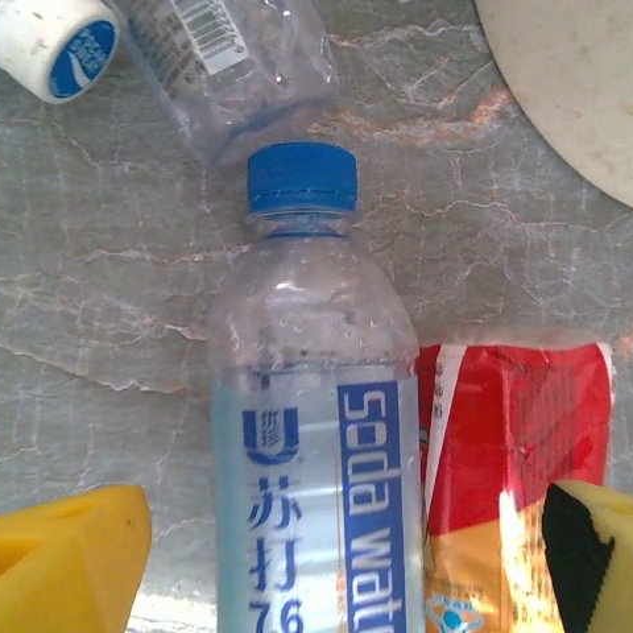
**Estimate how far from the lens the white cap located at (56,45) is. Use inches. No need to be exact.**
roughly 5 inches

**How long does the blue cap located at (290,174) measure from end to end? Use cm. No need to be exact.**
roughly 3 centimetres

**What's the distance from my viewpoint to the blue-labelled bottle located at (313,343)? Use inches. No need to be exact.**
roughly 5 inches

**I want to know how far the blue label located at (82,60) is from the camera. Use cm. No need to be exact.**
roughly 13 centimetres

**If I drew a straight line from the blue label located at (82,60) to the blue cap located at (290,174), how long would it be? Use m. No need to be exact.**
roughly 0.06 metres

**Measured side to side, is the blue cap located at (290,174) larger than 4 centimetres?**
no

